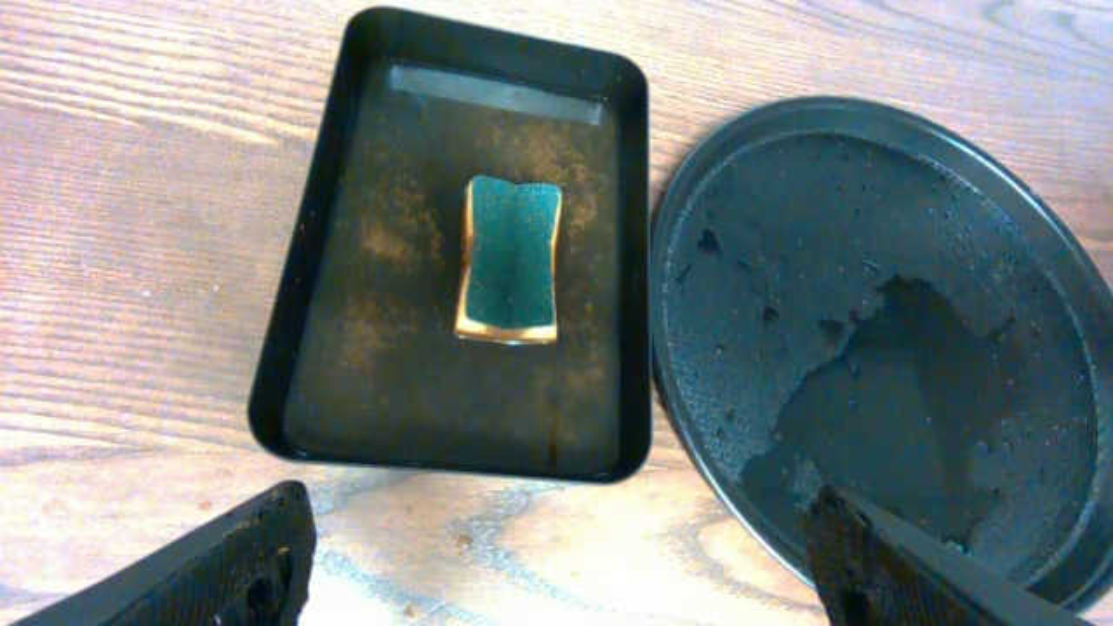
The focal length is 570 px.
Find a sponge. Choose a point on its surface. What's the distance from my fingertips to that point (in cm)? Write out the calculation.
Where the fingertips would meet: pixel (556, 513), depth ~ 9.5 cm
Sponge: pixel (512, 211), depth ~ 31.6 cm
Ahead = object depth - fingertip depth = 31.6 - 9.5 = 22.1 cm
Right of the fingertips ~ -2.7 cm
Down from the fingertips ~ -9.1 cm
Distance = sqrt(ahead**2 + right**2 + down**2) = sqrt(22.1**2 + (-2.7)**2 + (-9.1)**2) = 24.1 cm
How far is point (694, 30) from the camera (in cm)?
44.7
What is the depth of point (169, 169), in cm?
31.5
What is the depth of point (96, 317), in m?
0.280
